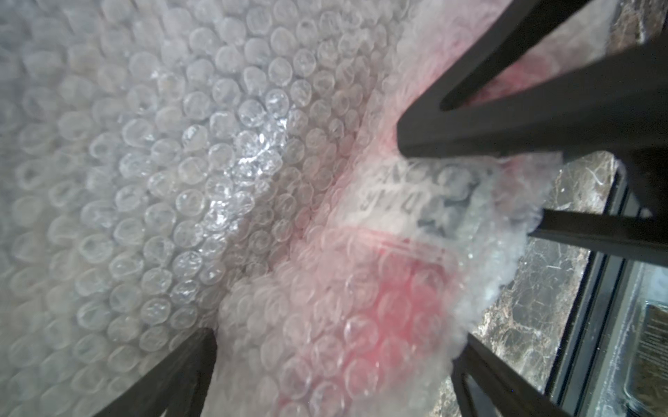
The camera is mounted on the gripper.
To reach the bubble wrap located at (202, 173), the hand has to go left.
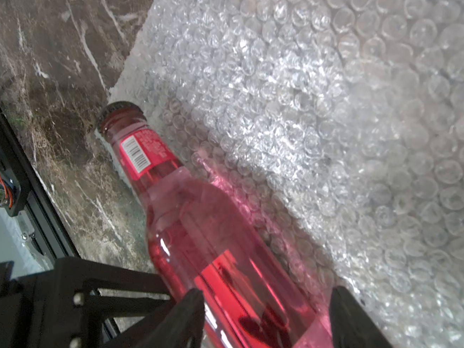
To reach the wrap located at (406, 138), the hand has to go right.
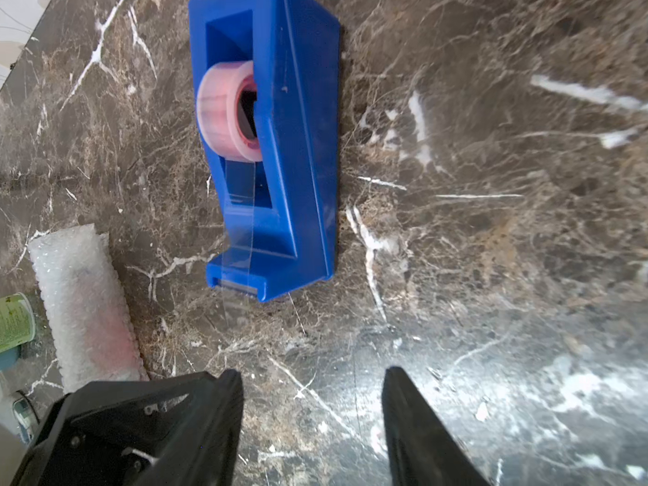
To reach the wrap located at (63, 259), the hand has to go left.
